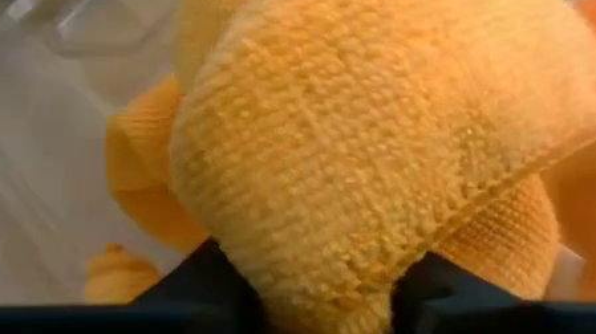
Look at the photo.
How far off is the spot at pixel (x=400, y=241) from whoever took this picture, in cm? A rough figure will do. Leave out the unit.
7
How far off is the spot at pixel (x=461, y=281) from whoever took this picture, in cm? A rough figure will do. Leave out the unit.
7
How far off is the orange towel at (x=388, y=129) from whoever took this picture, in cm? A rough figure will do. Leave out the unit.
7
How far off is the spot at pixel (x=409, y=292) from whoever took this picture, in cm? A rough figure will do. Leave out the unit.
7
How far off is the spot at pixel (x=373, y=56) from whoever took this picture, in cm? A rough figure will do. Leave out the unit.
7
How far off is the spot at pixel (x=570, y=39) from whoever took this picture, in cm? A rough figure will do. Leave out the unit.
8
